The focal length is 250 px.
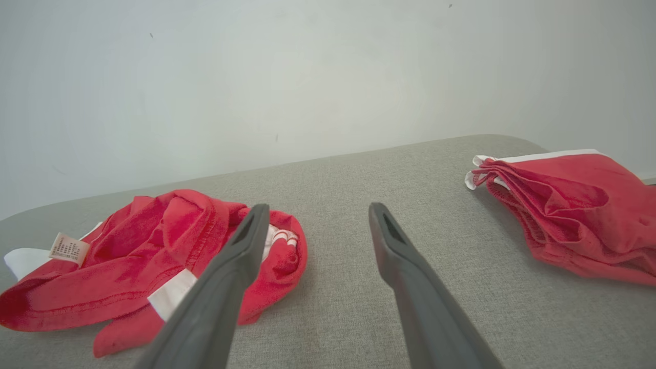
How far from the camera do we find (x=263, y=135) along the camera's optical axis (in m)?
0.564

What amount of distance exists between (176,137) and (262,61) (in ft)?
0.850

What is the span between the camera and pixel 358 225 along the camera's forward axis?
0.258m

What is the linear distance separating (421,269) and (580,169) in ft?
0.879

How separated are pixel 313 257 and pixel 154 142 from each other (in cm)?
52.8

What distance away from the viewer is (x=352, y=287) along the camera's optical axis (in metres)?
0.201

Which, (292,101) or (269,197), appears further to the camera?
(292,101)

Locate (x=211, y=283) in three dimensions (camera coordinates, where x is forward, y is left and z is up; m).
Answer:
(0.070, 0.032, -0.028)

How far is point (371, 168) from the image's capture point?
1.207 ft

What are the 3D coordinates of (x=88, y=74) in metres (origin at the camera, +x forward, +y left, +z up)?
(0.489, 0.483, 0.220)

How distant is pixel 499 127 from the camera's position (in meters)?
0.562

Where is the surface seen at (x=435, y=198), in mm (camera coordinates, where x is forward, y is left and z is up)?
(281, -122, -17)

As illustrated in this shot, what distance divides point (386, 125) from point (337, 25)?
0.221m

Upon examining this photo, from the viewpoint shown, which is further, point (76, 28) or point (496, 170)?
point (76, 28)

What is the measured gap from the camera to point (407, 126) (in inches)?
22.03

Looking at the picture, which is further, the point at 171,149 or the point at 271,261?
the point at 171,149

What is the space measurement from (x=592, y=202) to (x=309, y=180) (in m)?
0.284

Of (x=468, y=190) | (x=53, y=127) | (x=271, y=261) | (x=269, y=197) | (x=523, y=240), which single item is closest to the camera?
(x=271, y=261)

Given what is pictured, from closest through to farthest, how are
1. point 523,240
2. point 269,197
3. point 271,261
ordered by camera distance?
point 271,261
point 523,240
point 269,197

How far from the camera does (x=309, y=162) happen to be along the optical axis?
0.423 metres

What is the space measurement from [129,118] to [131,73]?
3.83 inches

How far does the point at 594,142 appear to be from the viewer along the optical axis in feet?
1.912

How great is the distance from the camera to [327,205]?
296mm
